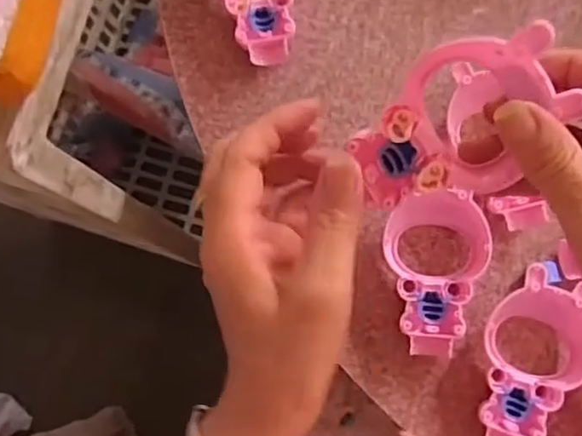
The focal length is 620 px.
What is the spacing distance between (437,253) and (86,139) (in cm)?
96.2

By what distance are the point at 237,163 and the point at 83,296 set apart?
1038mm

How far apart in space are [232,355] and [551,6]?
30.6cm

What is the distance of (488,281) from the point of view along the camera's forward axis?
364mm

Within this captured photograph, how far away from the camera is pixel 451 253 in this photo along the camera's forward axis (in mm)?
370

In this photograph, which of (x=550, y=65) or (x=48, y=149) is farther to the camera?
(x=48, y=149)

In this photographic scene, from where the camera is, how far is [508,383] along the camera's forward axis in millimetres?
343

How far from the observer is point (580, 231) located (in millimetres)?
212

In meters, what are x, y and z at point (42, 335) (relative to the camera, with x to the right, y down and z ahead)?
(-0.459, 0.217, 1.166)

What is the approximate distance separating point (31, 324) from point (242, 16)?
940 mm

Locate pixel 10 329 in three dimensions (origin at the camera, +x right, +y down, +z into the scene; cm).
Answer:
(-50.7, 20.4, 114.7)

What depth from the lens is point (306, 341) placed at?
0.243 metres

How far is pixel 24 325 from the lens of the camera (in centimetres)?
115.3

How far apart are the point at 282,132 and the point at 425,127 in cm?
6.1

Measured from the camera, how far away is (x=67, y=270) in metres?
1.181

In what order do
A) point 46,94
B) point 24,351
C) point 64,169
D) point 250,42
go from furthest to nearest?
1. point 24,351
2. point 250,42
3. point 64,169
4. point 46,94

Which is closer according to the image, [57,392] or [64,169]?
[64,169]

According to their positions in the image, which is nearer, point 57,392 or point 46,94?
point 46,94

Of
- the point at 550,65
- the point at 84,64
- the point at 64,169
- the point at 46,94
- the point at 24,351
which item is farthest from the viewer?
the point at 24,351

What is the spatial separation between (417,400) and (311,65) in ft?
0.711

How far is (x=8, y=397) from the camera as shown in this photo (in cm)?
113.4

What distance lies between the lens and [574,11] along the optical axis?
395 millimetres

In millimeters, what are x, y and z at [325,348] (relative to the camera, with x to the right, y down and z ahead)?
(14, 52, 246)
